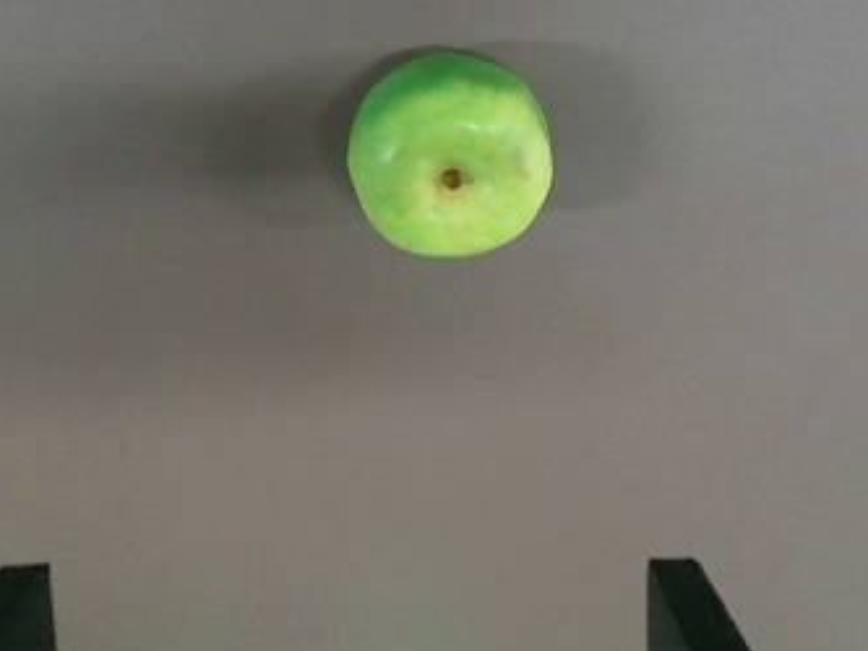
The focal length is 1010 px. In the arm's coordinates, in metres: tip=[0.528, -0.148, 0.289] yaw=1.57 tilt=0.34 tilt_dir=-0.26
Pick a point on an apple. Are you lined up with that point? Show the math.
Apple: at (454, 152)
Spot straight below the gripper: (439, 97)
Error right in the picture ≈ 0.006 m
Error up in the picture ≈ -0.019 m
Picture right, in the arm's axes = (cos(yaw), sin(yaw)) = (cos(1.57), sin(1.57)) = (0.001, 1.000)
Picture up, in the arm's axes = (-sin(yaw), cos(yaw)) = (-1.000, 0.001)
Move = error right × picture right + error up × picture up = 0.006 × (0.001, 1.000) + (-0.019) × (-1.000, 0.001) = (0.019, 0.006) m
New position = tip + move = (0.528, -0.148) + (0.019, 0.006) = (0.547, -0.142) m
Distance to move = √(0.019² + 0.006²) = 0.01992 m
Lined up (within 0.02 m)? 0.01992 < 0.02, so yes
